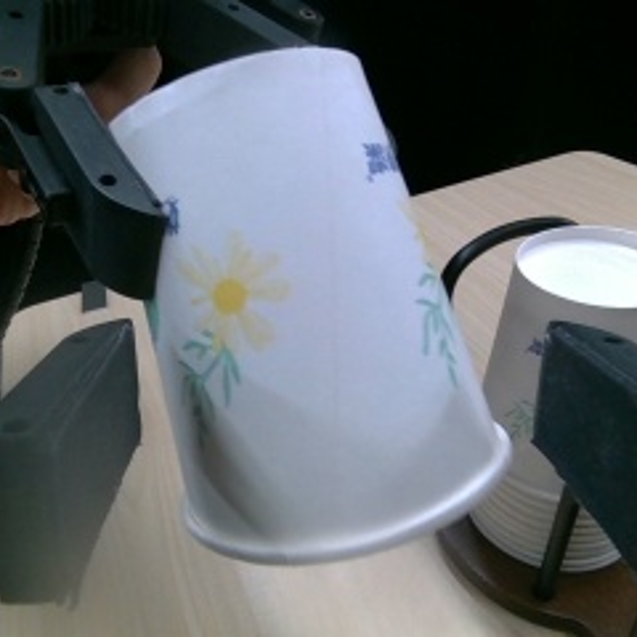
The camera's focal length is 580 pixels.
- Before I do anything, I need to know how wide the cup near <343, 444> is. Report lengths in centimetres.
- 4.6 cm
- Looking at this picture, how long is the cup near <343, 444>, in centimetres?
- 7.6 cm
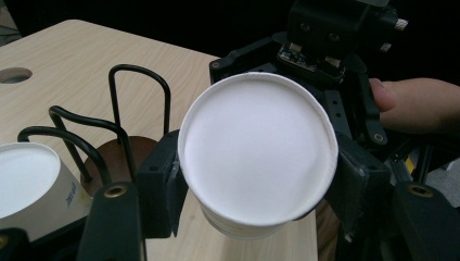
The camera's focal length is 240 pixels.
- Before I do anything, I need to know how wide the paper cup near <257, 149> is. Report lengths in centimetres.
- 5.1 cm
